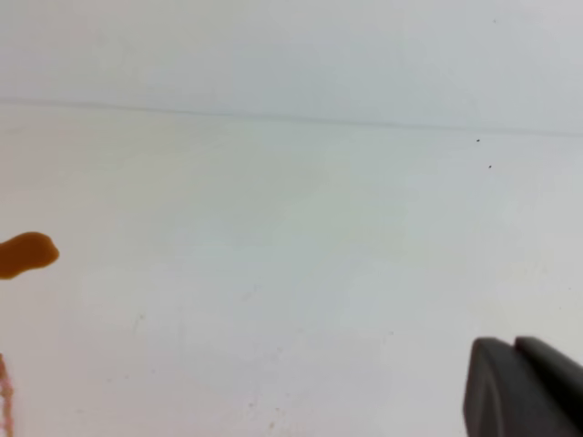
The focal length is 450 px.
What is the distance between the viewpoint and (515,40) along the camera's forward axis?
0.497 meters

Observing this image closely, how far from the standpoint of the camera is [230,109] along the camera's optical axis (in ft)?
1.748

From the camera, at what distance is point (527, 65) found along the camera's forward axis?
511 millimetres

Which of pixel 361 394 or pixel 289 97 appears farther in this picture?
pixel 289 97

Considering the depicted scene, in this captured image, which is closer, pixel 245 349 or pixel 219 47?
pixel 245 349

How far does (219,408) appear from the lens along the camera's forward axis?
26.5cm

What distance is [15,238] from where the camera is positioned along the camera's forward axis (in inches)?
14.08

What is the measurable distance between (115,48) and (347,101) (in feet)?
0.865

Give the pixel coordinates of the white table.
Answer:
(291, 274)

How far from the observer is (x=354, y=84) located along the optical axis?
1.706 feet

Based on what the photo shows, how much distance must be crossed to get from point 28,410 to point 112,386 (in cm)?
4.4

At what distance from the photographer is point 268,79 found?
1.685 feet

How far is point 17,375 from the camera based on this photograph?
0.883ft

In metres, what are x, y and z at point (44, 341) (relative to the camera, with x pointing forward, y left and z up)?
(0.290, 0.157, -0.084)

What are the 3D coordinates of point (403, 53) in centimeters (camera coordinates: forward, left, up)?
(50.1, -12.5, 17.6)

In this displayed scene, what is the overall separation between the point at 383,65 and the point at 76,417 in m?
0.440

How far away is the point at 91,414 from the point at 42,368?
0.048 m
